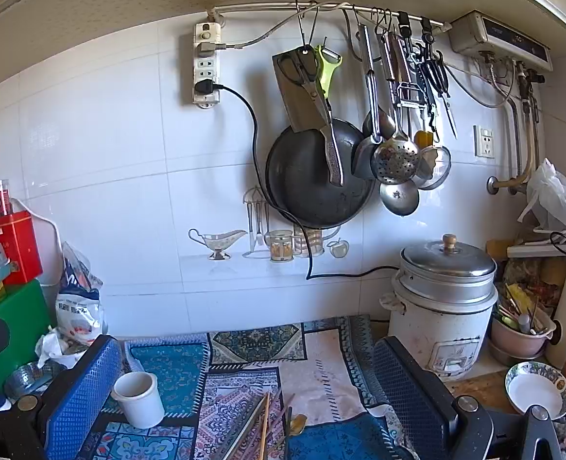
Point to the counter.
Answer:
(482, 391)

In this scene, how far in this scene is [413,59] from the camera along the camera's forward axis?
0.528m

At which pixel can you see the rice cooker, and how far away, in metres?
(443,309), 0.488 metres

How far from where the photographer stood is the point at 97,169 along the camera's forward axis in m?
0.603

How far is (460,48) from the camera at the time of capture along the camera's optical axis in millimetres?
580

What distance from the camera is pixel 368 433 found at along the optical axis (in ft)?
1.447

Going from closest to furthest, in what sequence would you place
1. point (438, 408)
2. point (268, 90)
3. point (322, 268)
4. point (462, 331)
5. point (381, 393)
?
point (438, 408) → point (462, 331) → point (381, 393) → point (268, 90) → point (322, 268)

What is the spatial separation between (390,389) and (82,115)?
78.0 centimetres

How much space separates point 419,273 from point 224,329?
1.591 ft

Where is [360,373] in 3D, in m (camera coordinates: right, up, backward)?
(0.188, -0.324, -0.619)

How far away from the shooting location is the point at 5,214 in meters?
0.533

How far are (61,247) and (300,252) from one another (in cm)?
61.0

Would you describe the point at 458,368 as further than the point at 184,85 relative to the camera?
No

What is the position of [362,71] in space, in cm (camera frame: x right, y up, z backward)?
(19.2, 36.8, -61.3)

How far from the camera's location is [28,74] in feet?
1.681

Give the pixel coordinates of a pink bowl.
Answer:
(519, 331)

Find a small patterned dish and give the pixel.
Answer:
(538, 389)

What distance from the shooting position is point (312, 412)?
0.509 metres

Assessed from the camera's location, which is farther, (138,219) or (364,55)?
(138,219)

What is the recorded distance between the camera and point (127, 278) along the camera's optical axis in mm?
668

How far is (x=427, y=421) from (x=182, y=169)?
0.646 meters
